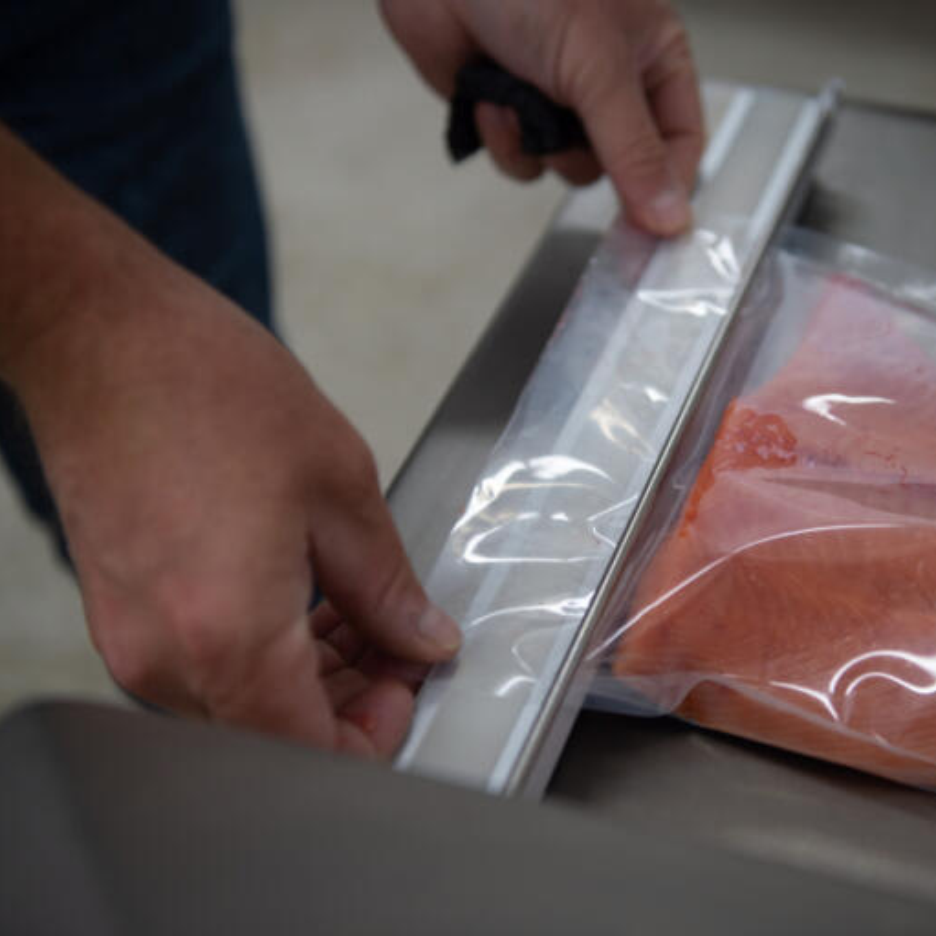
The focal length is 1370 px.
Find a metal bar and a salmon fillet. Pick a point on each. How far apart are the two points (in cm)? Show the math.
Metal bar: at (497, 654), depth ≈ 55.6 cm
Salmon fillet: at (870, 546), depth ≈ 57.9 cm
Difference in the image plane ≈ 16.1 cm
Depth difference = 57.9 − 55.6 = 2.3 cm
Straight-line distance = √(difference in the image plane² + depth difference²) = √(16.1² + 2.3²) = 16.3 cm
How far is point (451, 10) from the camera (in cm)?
80.1
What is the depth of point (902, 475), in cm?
59.9
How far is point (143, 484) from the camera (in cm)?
51.0
